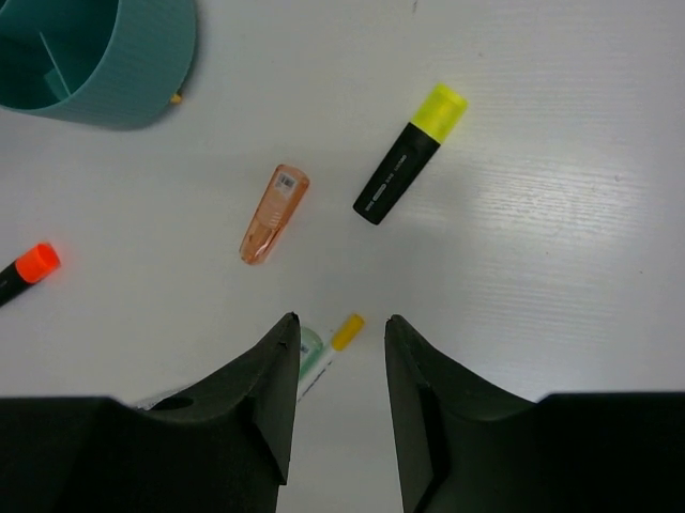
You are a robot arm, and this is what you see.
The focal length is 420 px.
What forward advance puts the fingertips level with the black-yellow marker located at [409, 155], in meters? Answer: approx. 0.164m
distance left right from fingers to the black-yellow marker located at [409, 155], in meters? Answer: right: 0.045m
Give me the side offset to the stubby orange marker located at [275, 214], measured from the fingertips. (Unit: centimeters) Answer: left: 5.3cm
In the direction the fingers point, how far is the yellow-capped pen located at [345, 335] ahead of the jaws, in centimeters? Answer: approx. 9.3cm
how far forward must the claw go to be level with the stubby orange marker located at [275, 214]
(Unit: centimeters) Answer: approx. 15.8cm
